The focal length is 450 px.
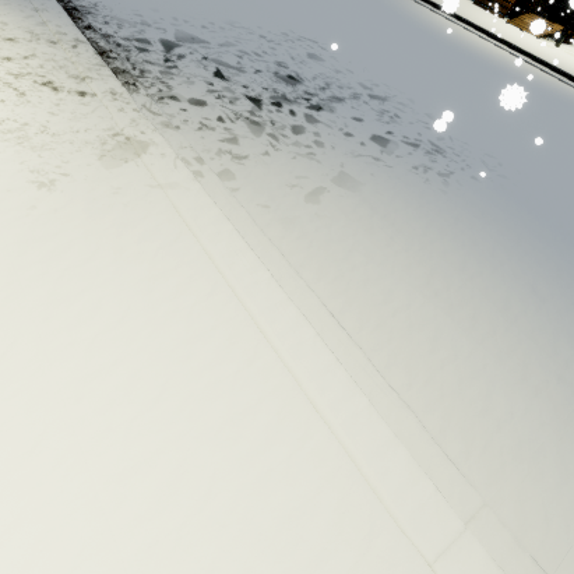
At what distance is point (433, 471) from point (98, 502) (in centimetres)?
201

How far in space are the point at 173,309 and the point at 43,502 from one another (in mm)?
1305

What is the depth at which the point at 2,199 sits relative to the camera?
3.76 m

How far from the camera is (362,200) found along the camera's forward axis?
17.8 ft

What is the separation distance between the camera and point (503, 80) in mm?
11782

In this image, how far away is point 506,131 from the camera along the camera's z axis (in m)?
8.60

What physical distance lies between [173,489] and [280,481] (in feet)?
1.82

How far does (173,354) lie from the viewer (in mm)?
3089

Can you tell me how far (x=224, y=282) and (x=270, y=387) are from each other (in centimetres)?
97

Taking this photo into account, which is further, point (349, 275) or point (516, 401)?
point (349, 275)

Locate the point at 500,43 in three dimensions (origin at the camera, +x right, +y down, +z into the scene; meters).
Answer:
(8.24, -9.39, 15.52)

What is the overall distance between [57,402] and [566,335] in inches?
178

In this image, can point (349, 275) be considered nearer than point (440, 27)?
Yes

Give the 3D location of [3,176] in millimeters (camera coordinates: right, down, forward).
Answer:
(-2262, -920, 3926)

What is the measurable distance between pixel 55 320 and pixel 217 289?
3.42 ft

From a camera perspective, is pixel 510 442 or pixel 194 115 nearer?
pixel 510 442

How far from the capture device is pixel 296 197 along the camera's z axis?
5120 mm

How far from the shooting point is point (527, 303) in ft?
15.3

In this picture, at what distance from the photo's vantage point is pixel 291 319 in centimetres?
343

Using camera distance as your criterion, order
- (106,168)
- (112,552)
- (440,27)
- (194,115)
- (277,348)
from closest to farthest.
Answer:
(112,552) < (277,348) < (106,168) < (194,115) < (440,27)

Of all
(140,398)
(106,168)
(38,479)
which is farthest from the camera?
(106,168)

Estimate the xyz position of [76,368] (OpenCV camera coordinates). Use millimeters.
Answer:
(-1210, 458, 2890)

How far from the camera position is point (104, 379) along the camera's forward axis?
9.44ft
